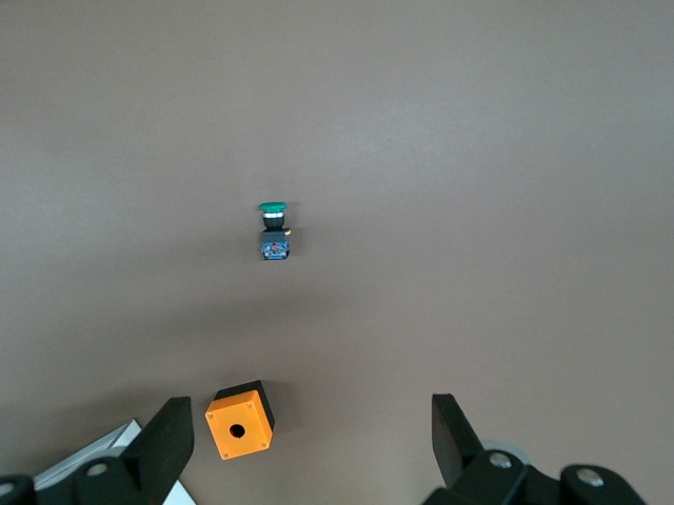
The range from the camera to the orange box at 238,420 is 576mm.
The orange box at 238,420 is roughly 87mm across.
